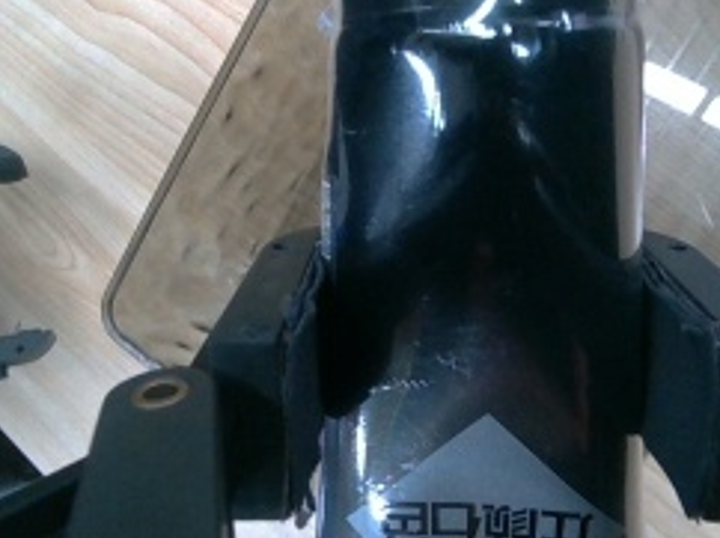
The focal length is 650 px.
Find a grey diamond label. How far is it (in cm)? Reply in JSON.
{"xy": [483, 524], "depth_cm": 7.7}
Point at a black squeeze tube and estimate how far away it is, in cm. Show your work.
Position in the image: (477, 307)
Endpoints: (325, 240), (638, 240)
Span in the image = 638 - 325 = 313 px
Actual span: about 3.9 cm
Depth = focal length * actual span / span in the image = 650 * 3.9 / 313 = 8.1 cm
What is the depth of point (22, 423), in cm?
32.3
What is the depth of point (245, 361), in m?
0.068
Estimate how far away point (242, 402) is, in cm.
7.0
